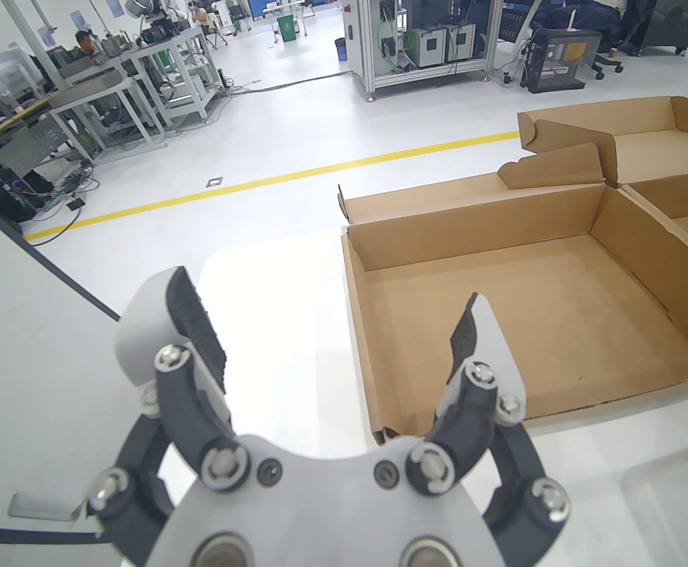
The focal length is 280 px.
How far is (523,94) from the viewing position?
236.9 centimetres

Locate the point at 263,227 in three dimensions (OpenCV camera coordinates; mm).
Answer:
(-503, -349, 1693)

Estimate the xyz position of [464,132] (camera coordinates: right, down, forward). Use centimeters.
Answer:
(91.0, -114.2, 207.0)

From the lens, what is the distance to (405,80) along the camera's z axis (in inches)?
102.48

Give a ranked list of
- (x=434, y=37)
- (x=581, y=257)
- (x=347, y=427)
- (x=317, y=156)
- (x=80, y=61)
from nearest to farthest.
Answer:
(x=347, y=427) → (x=581, y=257) → (x=317, y=156) → (x=434, y=37) → (x=80, y=61)

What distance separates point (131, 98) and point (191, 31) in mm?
1007

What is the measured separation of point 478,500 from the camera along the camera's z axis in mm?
203

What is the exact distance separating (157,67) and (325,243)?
3.916 metres

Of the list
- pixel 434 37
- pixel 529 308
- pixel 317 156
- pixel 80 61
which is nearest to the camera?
pixel 529 308

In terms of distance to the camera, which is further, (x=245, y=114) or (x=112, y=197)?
(x=245, y=114)

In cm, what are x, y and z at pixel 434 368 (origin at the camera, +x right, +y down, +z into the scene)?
(8.8, 8.3, 27.1)

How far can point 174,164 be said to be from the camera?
2.508 m

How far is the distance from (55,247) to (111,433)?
2484 mm

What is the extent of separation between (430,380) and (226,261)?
0.336 m

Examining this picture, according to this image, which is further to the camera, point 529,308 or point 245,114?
point 245,114

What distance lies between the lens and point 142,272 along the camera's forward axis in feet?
5.244

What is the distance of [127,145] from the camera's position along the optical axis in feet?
9.956

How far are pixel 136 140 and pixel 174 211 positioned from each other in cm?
201.4

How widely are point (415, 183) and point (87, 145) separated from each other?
156.82 inches

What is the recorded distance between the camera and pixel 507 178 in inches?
20.62

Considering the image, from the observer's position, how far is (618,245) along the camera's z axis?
315mm

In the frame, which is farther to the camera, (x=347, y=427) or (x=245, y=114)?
(x=245, y=114)

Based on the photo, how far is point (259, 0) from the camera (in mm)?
5335
